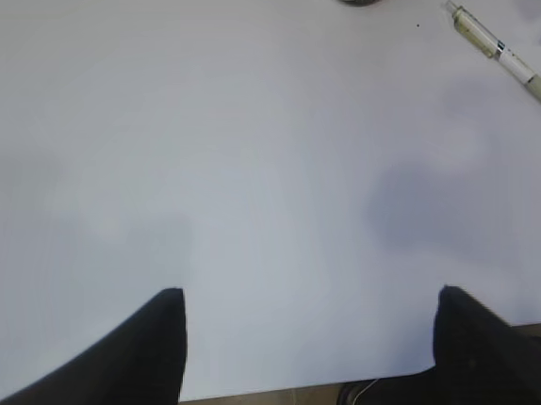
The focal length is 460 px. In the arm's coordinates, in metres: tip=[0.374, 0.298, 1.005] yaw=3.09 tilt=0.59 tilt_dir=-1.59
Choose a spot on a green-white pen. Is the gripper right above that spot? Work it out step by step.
Green-white pen: pixel (473, 30)
Going straight down, the gripper lands at: (311, 310)
Gap right in the image: about 0.133 m
Gap up in the image: about 0.226 m
Image right, in the arm's axes = (cos(yaw), sin(yaw)) = (cos(3.09), sin(3.09)) = (-0.999, 0.052)
Image up, in the arm's axes = (-sin(yaw), cos(yaw)) = (-0.052, -0.999)
Move = gap right * image right + gap up * image up = 0.133 * (-0.999, 0.052) + 0.226 * (-0.052, -0.999) = (-0.145, -0.219) m
New position = tip + move = (0.374, 0.298) + (-0.145, -0.219) = (0.229, 0.079) m
Distance to move = sqrt((-0.145)^2 + (-0.219)^2) = 0.263 m
Lined up (within 0.02 m)? 0.263 >= 0.02, so no
